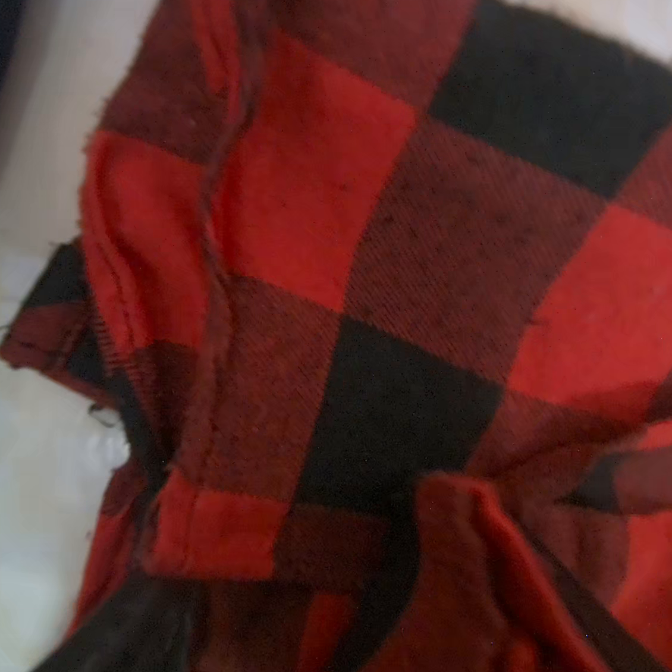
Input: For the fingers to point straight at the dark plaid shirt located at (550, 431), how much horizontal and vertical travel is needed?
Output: I'd say 49 millimeters to the right and 22 millimeters up.
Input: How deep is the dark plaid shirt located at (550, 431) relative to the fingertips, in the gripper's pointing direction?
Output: Roughly 12 millimeters ahead of the tips.
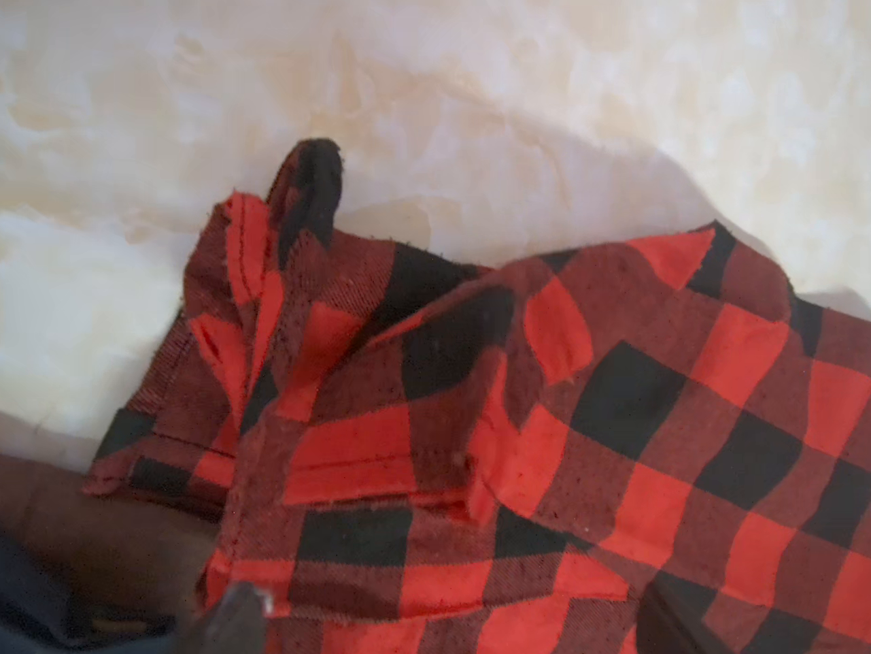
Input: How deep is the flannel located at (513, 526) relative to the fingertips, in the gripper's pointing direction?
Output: Roughly 70 millimeters ahead of the tips.
